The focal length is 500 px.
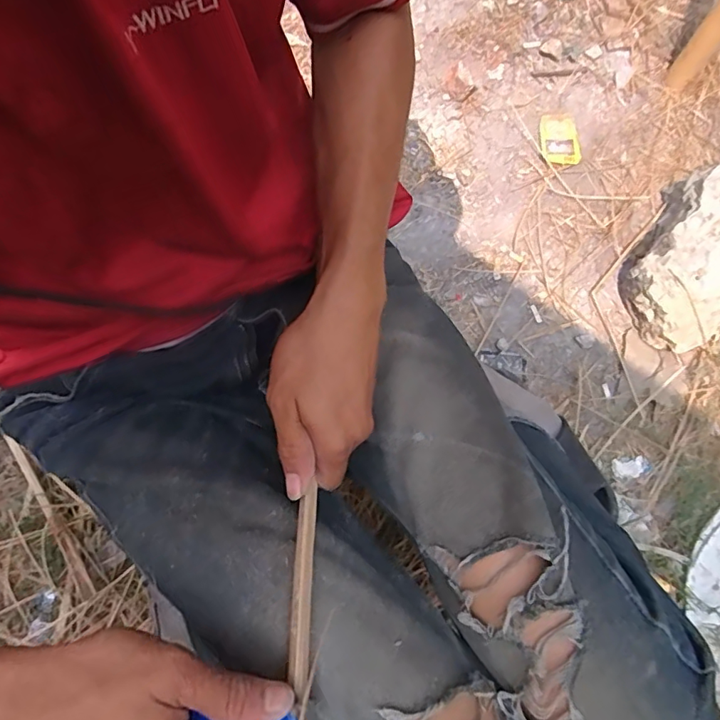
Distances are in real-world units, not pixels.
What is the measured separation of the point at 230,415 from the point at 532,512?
0.247m

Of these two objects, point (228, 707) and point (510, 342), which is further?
point (510, 342)

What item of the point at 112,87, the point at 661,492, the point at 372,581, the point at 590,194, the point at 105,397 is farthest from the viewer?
the point at 590,194

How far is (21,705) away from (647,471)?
2.592ft

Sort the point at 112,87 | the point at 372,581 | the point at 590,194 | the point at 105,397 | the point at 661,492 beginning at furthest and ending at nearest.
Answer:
1. the point at 590,194
2. the point at 661,492
3. the point at 105,397
4. the point at 372,581
5. the point at 112,87

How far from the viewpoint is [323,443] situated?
323 millimetres

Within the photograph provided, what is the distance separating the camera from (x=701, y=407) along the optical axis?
0.771m

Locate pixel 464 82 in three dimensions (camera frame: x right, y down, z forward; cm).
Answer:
(19.0, -50.0, 88.9)

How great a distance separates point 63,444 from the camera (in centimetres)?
37.3

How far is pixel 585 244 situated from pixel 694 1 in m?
0.541

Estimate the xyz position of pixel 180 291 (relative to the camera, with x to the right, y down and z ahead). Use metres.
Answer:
(-0.125, -0.048, 0.349)

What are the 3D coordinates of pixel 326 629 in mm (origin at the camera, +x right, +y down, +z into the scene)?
(-21, 168, 312)

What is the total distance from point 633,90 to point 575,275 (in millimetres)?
383

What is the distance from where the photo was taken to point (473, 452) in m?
0.349

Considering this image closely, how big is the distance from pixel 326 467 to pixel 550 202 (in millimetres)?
738

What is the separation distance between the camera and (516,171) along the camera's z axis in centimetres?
88.9

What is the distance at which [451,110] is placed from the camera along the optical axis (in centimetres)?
90.3

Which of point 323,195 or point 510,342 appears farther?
point 510,342

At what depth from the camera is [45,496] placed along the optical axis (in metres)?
0.677

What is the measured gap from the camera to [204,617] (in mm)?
331

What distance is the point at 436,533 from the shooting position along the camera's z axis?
0.344 meters

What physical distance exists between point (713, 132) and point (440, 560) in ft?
3.200

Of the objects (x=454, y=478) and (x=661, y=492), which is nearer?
(x=454, y=478)
